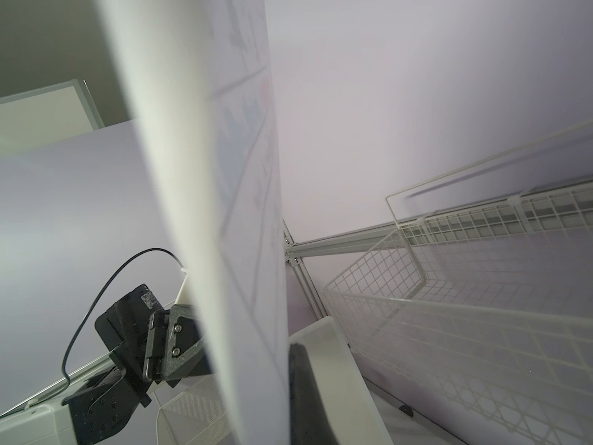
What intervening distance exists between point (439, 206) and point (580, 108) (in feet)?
0.478

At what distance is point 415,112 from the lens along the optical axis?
11.63 inches

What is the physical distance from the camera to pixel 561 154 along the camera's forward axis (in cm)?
21.1

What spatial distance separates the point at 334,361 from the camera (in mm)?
430

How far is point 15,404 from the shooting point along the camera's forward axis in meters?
0.532

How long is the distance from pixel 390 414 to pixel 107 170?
2.985 ft

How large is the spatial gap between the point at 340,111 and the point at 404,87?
0.120 meters

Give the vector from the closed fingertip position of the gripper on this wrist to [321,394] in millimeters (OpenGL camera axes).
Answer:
(44, -217, -327)

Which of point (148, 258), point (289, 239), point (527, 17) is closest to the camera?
point (527, 17)

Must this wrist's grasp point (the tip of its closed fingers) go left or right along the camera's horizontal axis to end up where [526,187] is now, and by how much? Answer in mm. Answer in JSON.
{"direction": "right", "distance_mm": 215}

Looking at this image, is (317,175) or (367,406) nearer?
(367,406)

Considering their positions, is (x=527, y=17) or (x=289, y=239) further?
(x=289, y=239)

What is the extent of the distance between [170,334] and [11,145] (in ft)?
3.034

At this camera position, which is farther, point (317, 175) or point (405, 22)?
point (317, 175)

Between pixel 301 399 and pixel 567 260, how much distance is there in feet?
0.937

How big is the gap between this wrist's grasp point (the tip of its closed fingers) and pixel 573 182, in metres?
0.258

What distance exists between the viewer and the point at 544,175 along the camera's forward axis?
0.225m

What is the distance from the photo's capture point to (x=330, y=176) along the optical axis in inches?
19.38

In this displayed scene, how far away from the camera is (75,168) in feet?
2.071

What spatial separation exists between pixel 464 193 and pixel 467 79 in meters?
0.110

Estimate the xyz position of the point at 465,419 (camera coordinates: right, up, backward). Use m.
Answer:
(0.293, -0.320, -0.455)

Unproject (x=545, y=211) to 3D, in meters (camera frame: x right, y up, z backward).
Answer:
(0.208, 0.008, -0.217)

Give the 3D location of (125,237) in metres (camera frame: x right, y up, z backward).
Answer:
(-0.462, -0.036, -0.652)

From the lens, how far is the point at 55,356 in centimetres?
56.7

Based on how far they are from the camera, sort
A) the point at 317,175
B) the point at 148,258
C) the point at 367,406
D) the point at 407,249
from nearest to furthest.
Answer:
the point at 407,249
the point at 367,406
the point at 317,175
the point at 148,258

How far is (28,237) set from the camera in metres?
0.578

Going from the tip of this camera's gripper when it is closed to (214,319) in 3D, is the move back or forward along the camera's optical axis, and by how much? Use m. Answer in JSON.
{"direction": "back", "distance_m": 0.044}
